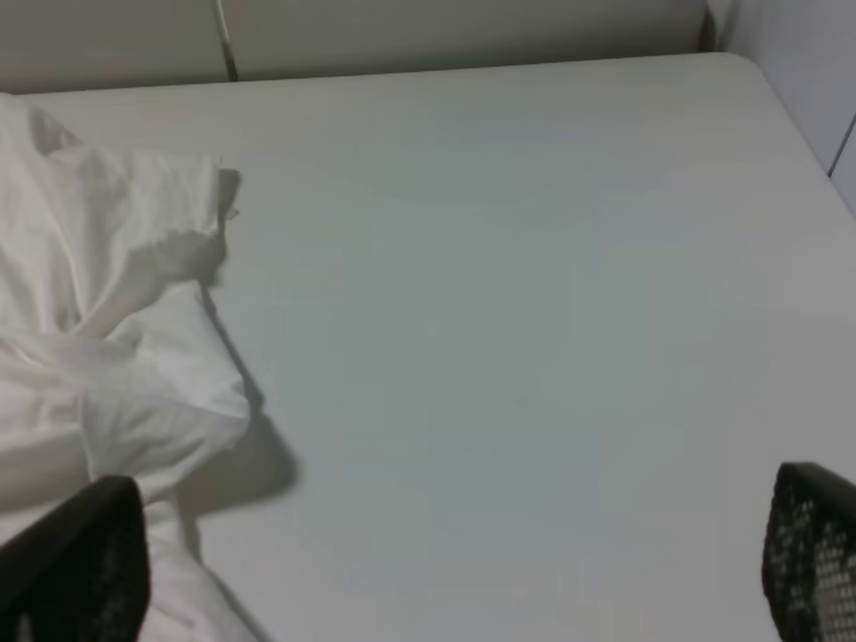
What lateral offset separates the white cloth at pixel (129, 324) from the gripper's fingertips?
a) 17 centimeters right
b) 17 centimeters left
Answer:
b) 17 centimeters left
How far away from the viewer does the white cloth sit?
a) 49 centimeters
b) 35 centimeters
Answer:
a) 49 centimeters
